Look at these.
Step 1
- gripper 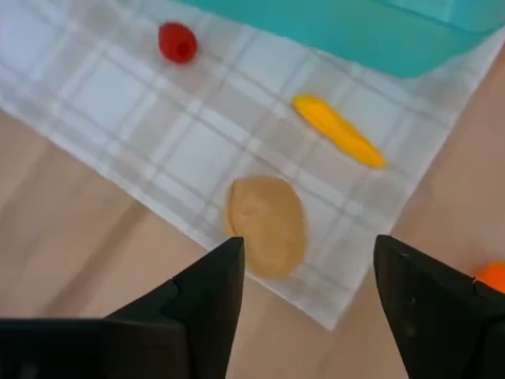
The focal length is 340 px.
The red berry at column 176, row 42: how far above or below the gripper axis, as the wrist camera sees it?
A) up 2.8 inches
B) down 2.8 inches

A)

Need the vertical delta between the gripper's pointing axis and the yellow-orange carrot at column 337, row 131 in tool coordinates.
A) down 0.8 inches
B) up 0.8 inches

B)

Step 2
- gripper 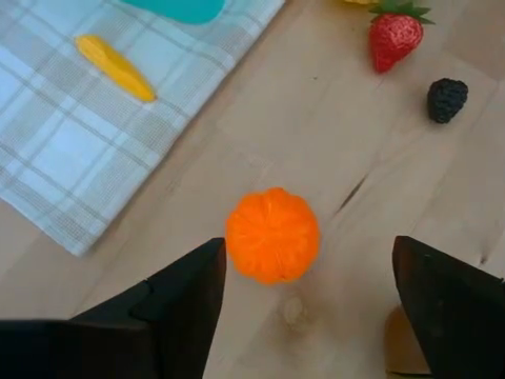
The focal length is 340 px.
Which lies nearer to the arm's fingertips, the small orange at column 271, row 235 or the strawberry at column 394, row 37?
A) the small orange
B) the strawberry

A)

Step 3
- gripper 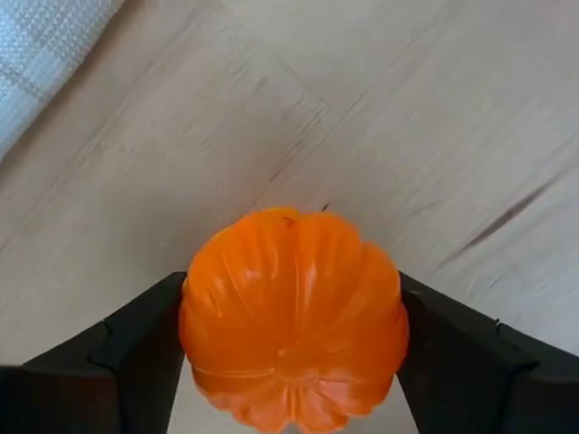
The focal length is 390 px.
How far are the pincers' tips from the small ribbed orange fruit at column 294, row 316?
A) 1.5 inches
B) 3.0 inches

A)

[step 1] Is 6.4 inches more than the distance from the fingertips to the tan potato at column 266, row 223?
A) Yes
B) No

A)

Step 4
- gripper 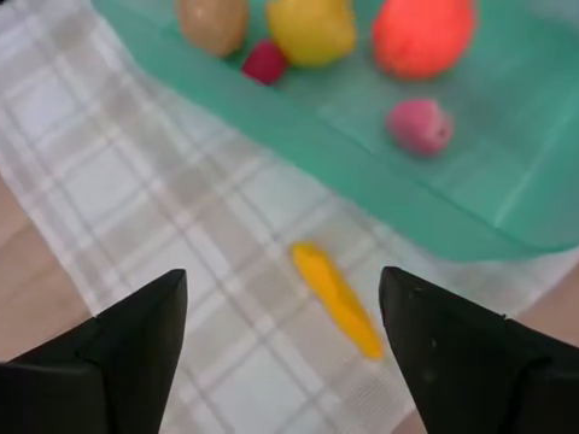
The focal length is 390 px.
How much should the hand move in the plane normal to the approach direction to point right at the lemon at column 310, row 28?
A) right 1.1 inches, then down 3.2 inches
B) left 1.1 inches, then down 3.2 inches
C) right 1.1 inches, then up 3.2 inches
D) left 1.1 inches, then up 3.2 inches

C)

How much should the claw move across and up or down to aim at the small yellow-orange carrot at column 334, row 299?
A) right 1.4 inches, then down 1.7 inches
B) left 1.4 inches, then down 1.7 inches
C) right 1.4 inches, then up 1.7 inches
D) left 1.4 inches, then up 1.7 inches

A)

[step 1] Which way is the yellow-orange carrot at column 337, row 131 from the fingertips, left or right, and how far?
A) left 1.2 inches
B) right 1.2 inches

B)

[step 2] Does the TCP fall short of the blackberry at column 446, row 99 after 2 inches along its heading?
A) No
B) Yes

B)

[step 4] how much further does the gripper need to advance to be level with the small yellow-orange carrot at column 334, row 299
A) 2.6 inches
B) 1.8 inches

A)

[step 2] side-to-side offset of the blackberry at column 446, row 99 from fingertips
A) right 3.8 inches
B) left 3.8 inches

A)

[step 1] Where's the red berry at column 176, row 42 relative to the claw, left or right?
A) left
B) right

A)

